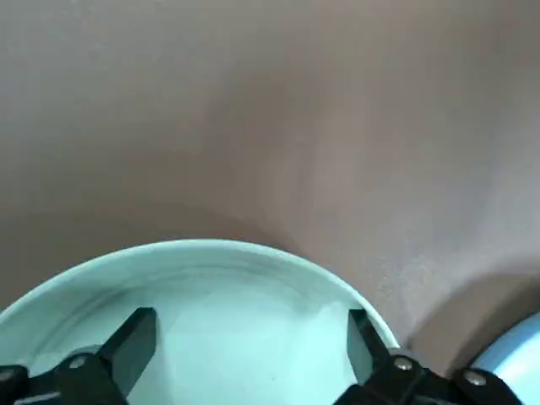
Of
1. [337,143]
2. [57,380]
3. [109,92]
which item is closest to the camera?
[57,380]

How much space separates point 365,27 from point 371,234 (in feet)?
0.310

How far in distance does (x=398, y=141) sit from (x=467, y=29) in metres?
0.060

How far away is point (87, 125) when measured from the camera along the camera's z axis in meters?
0.129

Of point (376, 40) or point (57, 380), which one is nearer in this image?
point (57, 380)

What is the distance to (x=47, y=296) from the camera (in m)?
0.121

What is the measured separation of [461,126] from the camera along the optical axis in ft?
0.523

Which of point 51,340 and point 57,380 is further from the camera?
point 51,340

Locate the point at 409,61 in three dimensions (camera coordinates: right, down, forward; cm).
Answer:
(6.3, -6.7, 14.9)

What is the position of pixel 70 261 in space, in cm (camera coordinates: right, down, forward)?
(-8.4, 2.3, 13.6)

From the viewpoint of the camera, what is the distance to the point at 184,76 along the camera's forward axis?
13.2cm

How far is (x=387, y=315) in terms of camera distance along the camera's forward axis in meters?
0.170

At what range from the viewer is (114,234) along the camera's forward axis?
0.451ft

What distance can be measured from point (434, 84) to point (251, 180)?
0.319 feet

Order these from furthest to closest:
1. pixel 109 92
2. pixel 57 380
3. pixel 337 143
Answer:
pixel 337 143, pixel 109 92, pixel 57 380

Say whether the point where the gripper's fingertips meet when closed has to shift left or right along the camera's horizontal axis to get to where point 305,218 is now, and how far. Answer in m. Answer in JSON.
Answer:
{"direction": "right", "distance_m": 0.024}

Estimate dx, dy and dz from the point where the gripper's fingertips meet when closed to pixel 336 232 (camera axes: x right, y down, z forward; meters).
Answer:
(0.039, -0.039, 0.000)

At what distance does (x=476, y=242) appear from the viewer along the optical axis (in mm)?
172

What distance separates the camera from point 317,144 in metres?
0.148

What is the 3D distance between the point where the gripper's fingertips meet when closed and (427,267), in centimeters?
9.2

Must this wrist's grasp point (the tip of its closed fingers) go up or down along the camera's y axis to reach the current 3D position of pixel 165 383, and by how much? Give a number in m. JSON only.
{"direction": "down", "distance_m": 0.030}

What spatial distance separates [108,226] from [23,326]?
0.046 m

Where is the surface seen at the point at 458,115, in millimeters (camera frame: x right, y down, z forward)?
(91, -45, 158)

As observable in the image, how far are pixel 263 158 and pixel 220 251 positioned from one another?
4.4 cm

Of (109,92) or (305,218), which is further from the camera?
(305,218)

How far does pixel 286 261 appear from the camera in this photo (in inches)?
5.39
